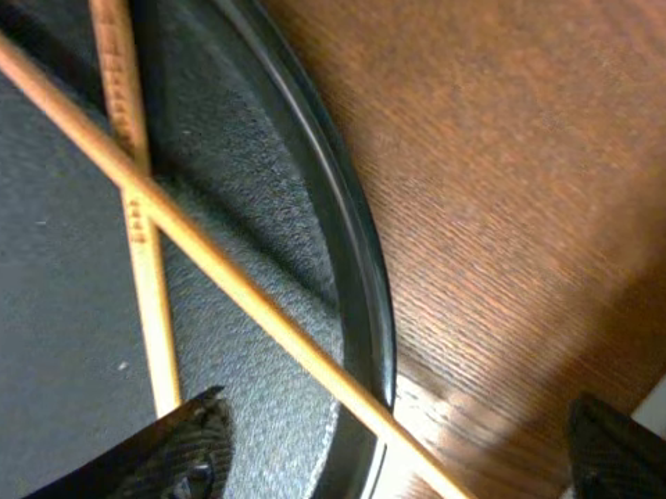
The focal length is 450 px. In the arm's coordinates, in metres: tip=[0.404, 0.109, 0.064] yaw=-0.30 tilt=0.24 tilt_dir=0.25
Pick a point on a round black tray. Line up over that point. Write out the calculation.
Round black tray: at (40, 319)
Where the gripper would land: (360, 299)
Offset right in the picture ≈ -0.102 m
Offset up in the picture ≈ -0.003 m
Picture right, in the arm's axes = (cos(yaw), sin(yaw)) = (cos(-0.30), sin(-0.30)) = (0.955, -0.296)
Picture up, in the arm's axes = (-sin(yaw), cos(yaw)) = (0.296, 0.955)
Move = offset right * picture right + offset up * picture up = -0.102 * (0.955, -0.296) + (-0.003) * (0.296, 0.955) = (-0.098, 0.027) m
Goal = tip + move = (0.404, 0.109) + (-0.098, 0.027) = (0.306, 0.136) m
Length of the move = sqrt((-0.098)^2 + 0.027^2) = 0.102 m
Already lined up (within 0.02 m)? 0.102 >= 0.02, so no
